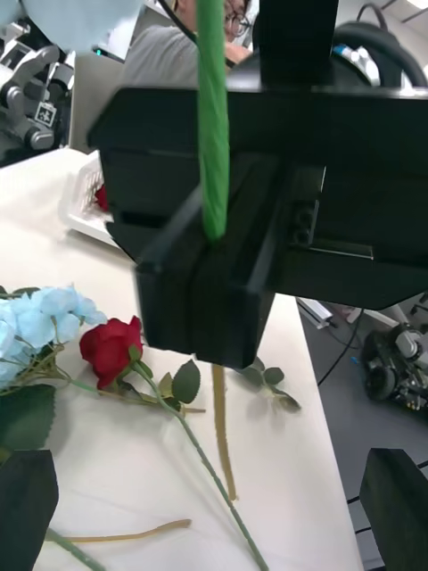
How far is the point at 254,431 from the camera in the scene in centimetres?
46.8

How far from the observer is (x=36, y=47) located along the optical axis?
189.0 cm

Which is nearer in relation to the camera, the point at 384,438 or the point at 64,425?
the point at 64,425

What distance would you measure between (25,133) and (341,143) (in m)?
2.48

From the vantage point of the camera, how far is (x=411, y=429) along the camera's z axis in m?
1.99

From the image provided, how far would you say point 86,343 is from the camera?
1.336ft

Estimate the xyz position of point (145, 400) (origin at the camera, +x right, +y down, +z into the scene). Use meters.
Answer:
(-0.080, 0.139, 0.423)

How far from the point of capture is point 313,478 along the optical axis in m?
0.45

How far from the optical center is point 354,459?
1.61 m

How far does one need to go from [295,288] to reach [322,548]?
395 millimetres

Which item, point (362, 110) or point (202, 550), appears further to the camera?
point (202, 550)

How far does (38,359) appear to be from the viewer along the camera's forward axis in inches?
13.71

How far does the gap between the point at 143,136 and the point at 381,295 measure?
8.7 centimetres

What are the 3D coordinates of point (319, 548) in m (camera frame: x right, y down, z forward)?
(0.117, 0.286, 0.377)

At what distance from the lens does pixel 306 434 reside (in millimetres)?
509

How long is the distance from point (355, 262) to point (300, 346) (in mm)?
629

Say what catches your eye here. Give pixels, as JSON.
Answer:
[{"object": "stem", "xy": [212, 134]}]

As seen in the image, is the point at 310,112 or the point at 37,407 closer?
the point at 310,112
